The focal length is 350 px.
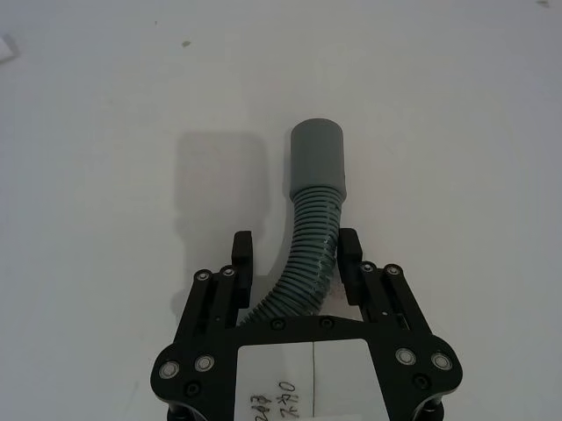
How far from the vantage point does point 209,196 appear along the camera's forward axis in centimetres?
19.3

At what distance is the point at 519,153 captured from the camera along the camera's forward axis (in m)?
0.205

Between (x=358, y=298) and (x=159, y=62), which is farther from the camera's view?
(x=159, y=62)

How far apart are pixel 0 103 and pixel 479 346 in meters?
0.310

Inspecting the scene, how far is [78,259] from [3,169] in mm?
78

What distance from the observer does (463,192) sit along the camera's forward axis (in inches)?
7.65

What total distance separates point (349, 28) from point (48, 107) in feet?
0.673

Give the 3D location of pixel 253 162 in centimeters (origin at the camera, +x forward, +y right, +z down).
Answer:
(20.2, -1.7, -2.8)

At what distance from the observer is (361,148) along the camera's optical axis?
20.6cm

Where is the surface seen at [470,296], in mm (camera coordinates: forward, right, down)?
(177, 97, 44)

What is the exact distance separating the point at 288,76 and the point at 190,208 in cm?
10.9

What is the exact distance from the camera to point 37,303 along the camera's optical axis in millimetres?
170

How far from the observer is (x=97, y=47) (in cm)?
23.1

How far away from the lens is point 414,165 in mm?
201

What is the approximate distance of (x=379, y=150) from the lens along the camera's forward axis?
206mm

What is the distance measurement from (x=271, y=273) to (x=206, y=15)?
0.617 ft

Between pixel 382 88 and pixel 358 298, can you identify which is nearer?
pixel 358 298

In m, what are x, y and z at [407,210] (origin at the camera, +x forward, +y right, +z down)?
(0.189, 0.068, 0.000)

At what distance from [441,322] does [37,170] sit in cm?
23.7

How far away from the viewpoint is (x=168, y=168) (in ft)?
0.660
